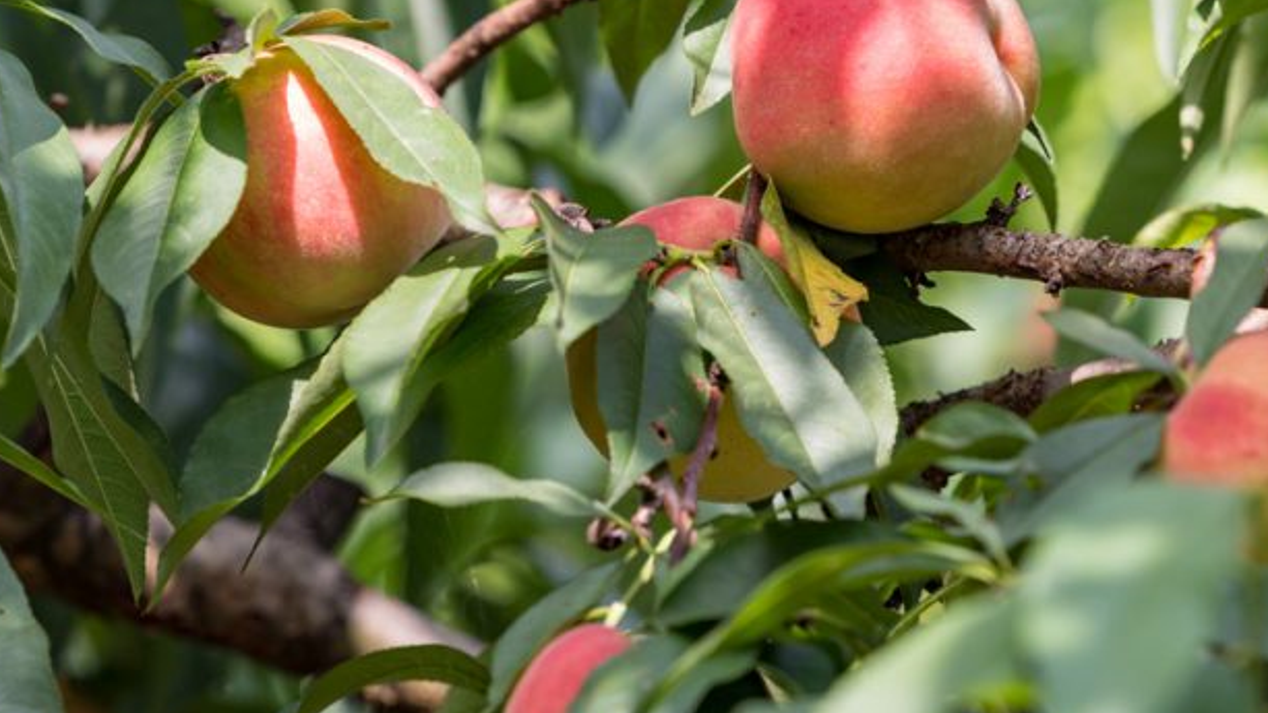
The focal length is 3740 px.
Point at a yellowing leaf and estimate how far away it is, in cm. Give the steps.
Pixel: (813, 273)
Edge pixels: (764, 187), (840, 321)
Apparent size = √((840 - 764)² + (321 - 187)²) = 154 px
Real size ≈ 3.7 cm
Distance = focal length × real size / apparent size = 3740 × 3.7 / 154 = 89.9 cm
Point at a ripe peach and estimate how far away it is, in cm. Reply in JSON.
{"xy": [882, 73], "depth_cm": 88.9}
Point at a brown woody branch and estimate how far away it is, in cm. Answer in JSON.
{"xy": [1142, 269], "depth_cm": 87.7}
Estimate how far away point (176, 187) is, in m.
0.85
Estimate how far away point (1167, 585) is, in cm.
57.5
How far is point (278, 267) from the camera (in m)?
0.90
